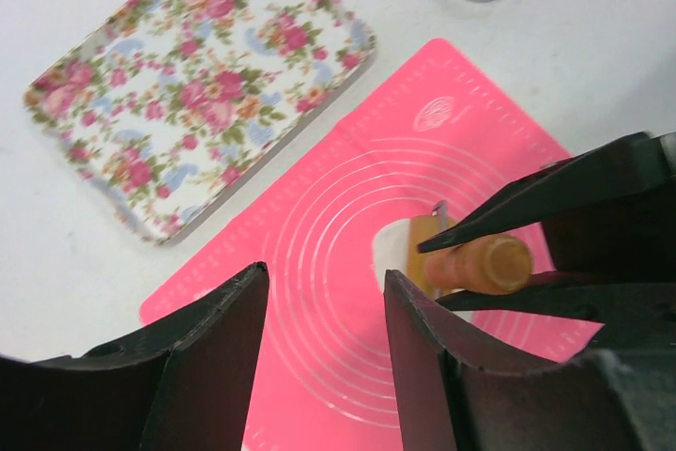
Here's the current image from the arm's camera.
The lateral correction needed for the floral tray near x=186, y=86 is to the left.
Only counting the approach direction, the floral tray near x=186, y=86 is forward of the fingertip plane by 281 mm.
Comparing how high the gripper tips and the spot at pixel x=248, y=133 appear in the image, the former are lower.
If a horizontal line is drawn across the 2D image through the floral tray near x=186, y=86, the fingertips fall below it.
